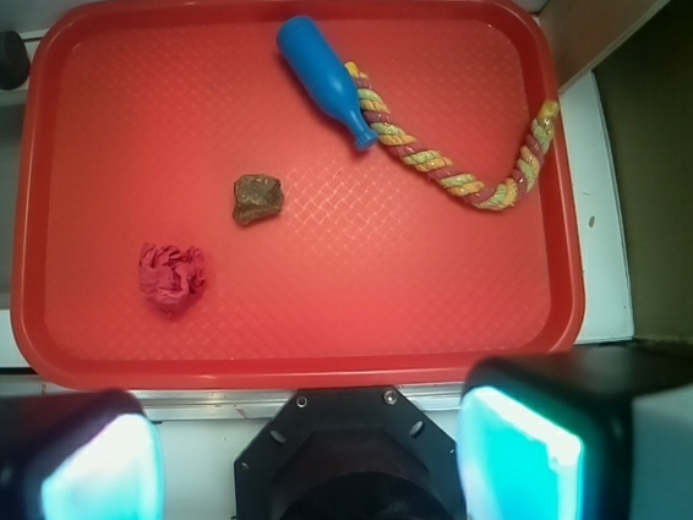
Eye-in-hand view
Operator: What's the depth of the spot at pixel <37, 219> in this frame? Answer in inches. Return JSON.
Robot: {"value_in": 10.6}
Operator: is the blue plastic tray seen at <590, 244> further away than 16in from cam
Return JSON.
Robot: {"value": null}
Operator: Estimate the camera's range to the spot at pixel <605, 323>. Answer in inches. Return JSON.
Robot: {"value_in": 12.5}
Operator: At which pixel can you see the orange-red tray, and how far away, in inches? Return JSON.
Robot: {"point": [431, 286], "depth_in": 11.9}
